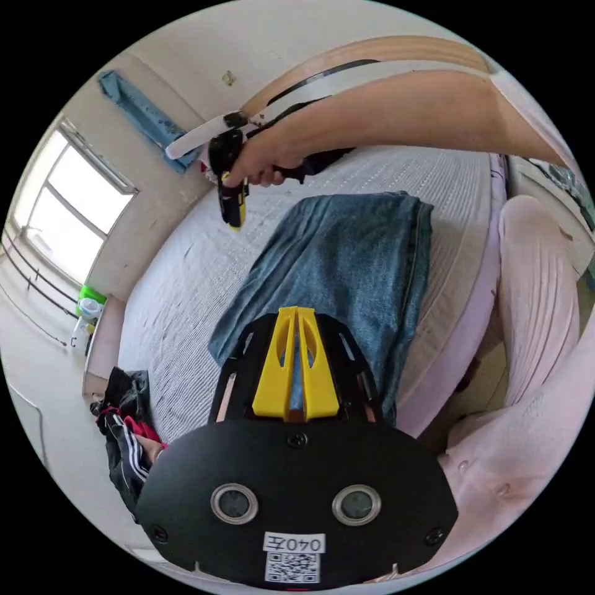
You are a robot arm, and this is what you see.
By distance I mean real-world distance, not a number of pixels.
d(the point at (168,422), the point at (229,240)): 24 in.
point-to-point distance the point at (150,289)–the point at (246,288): 44 in.
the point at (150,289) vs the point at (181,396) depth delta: 24 in.
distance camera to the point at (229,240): 23 in.
